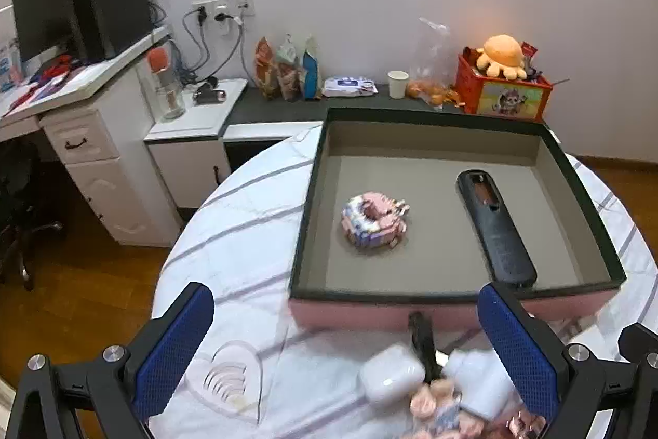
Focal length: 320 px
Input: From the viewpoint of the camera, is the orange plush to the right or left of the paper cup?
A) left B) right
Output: B
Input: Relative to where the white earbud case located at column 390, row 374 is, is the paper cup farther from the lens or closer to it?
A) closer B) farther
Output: B
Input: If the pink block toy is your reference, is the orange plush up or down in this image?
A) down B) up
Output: B
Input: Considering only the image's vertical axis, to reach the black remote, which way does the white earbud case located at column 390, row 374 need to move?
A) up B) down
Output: A
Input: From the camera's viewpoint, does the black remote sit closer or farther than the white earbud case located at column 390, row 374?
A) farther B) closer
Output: A
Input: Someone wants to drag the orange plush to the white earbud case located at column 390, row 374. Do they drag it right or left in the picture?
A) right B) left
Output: B
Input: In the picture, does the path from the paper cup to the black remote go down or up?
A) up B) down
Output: B
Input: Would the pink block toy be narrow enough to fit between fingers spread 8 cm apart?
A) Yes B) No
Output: A
